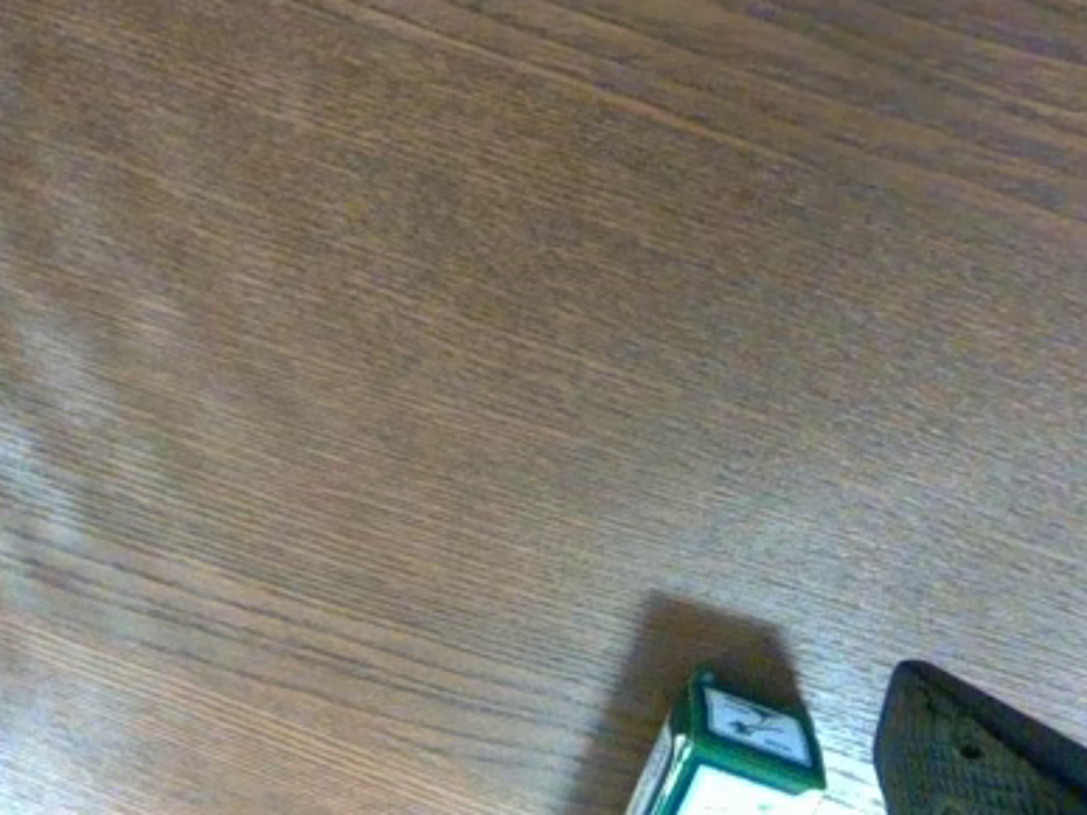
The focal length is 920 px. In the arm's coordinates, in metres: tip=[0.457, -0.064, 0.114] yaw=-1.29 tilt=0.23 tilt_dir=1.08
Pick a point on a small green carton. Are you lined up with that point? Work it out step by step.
Small green carton: pixel (731, 782)
Spot straight below the gripper: (520, 394)
Error right in the picture ≈ 0.052 m
Error up in the picture ≈ -0.079 m
Picture right, in the arm's axes = (cos(yaw), sin(yaw)) = (cos(-1.29), sin(-1.29)) = (0.277, -0.961)
Picture up, in the arm's axes = (-sin(yaw), cos(yaw)) = (0.961, 0.277)
Move = error right * picture right + error up * picture up = 0.052 * (0.277, -0.961) + (-0.079) * (0.961, 0.277) = (-0.062, -0.072) m
Goal = tip + move = (0.457, -0.064) + (-0.062, -0.072) = (0.395, -0.136) m
Distance to move = sqrt((-0.062)^2 + (-0.072)^2) = 0.095 m
Lined up (within 0.02 m)? 0.095 >= 0.02, so no
